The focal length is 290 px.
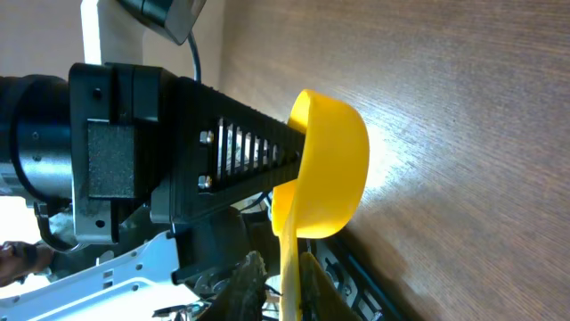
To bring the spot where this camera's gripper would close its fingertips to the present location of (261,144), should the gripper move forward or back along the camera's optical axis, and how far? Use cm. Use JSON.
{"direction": "forward", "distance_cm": 4.6}

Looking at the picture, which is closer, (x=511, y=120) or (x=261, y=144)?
(x=261, y=144)

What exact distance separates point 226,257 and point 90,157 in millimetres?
187

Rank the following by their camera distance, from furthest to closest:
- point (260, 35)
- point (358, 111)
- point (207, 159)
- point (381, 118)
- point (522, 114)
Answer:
point (260, 35) → point (358, 111) → point (381, 118) → point (522, 114) → point (207, 159)

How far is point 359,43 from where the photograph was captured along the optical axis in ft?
0.956

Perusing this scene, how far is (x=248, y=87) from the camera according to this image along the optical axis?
0.585 meters

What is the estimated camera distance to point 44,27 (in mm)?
595

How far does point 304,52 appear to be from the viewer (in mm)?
385

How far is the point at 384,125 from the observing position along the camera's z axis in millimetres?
268

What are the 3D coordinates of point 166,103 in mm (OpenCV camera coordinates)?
(-44, -21, 110)

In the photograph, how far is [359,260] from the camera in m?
0.308

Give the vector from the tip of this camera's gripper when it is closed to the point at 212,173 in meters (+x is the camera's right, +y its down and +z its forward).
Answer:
(-0.032, -0.029, 0.040)

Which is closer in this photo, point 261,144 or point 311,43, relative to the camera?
point 261,144

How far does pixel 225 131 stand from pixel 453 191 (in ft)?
0.573

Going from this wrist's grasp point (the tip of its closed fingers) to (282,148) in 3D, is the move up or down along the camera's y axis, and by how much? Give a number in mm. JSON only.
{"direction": "up", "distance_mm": 41}

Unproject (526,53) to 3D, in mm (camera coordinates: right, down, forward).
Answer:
(143, -62, 167)

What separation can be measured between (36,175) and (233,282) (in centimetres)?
10.3

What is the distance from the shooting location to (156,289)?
0.257 metres

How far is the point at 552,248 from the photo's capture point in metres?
0.161

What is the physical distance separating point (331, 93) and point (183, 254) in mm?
233

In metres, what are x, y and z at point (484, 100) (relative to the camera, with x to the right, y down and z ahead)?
(0.133, -0.039, 0.189)

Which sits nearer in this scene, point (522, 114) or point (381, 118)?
point (522, 114)

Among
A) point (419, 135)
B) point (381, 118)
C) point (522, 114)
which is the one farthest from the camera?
point (381, 118)

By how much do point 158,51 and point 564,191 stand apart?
76.7 cm

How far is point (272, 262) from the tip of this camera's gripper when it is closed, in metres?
0.222

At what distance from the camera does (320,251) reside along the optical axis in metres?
0.327

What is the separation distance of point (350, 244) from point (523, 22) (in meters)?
0.241
